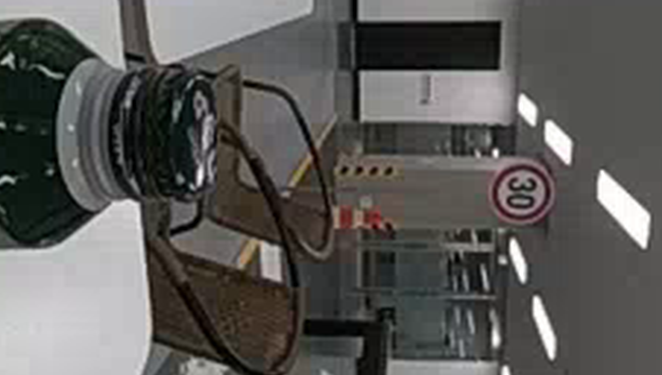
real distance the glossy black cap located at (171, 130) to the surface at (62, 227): 5 cm.
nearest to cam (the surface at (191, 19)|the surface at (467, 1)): The surface at (191, 19).
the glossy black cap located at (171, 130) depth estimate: 18 cm.
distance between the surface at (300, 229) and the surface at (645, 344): 352 cm.
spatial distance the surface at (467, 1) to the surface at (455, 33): 43 cm.
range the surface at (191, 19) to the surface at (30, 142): 72 cm.
